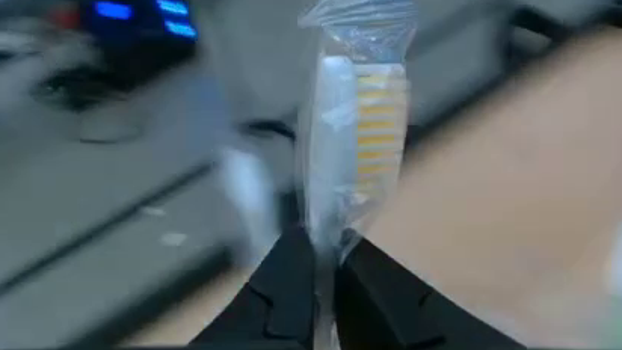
**Question:** Which object has the greater depth, pixel x=535, y=257 or pixel x=74, y=234?
[A] pixel x=535, y=257
[B] pixel x=74, y=234
**Answer:** [B] pixel x=74, y=234

**Question:** between pixel x=41, y=166 and pixel x=542, y=269 which is further from camera
[A] pixel x=542, y=269
[B] pixel x=41, y=166
**Answer:** [B] pixel x=41, y=166

**Question:** From the camera, how far is pixel x=227, y=319?
[A] 0.1 ft
[B] 0.2 ft
**Answer:** [B] 0.2 ft

**Question:** how far away is pixel x=129, y=132 from pixel x=221, y=71
[A] 2.6 ft
[B] 1.7 ft
**Answer:** [B] 1.7 ft

**Question:** Tell me how far into the scene pixel x=221, y=71 sits, measured from the camera.
[A] 7.4 ft
[B] 10.6 ft
**Answer:** [A] 7.4 ft

**Question:** How far back from the lens is pixel x=129, y=132?
[A] 28.3 ft
[B] 6.7 ft
[C] 13.8 ft
**Answer:** [B] 6.7 ft

